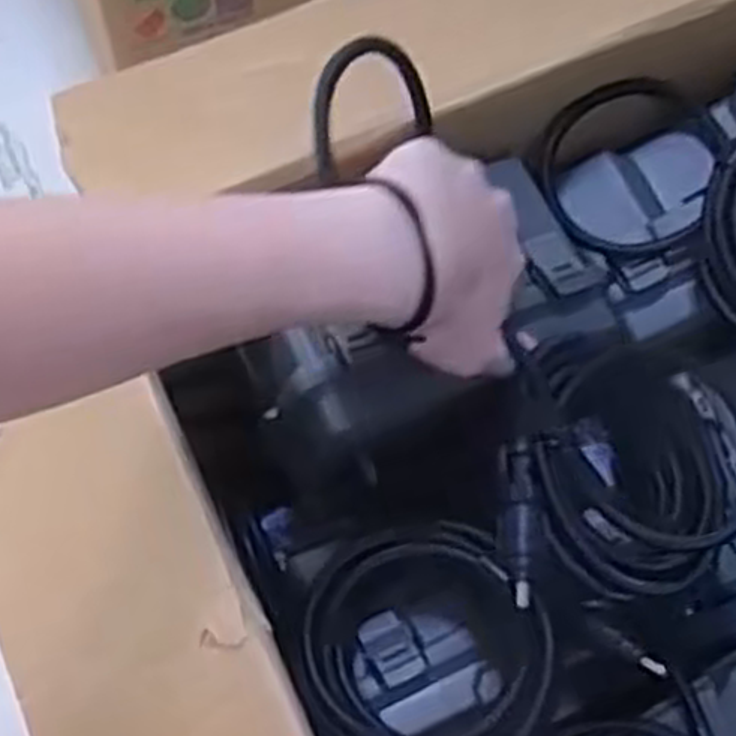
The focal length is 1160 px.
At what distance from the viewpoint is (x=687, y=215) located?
60.4 centimetres

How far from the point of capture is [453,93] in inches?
22.14

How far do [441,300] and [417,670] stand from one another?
177 mm

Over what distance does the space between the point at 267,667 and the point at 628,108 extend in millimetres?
354

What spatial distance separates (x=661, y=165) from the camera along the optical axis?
24.56 inches

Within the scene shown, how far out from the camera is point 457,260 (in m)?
0.44

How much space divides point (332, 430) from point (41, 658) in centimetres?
22.2

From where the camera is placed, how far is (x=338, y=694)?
49.5cm

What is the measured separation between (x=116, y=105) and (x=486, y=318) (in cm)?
31.9

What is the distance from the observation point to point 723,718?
52.6 centimetres

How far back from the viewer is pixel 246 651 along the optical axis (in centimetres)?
45.1

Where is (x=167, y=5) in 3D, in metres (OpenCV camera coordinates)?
(-0.175, -0.313, 1.008)

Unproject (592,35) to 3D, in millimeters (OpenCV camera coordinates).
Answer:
(110, -163, 585)

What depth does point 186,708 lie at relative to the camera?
1.600ft

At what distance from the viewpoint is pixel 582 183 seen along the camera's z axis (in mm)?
626

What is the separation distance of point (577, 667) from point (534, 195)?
22.6cm

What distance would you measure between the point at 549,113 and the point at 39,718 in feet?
1.35

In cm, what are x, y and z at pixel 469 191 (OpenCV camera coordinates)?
(4.0, -7.0, 46.7)
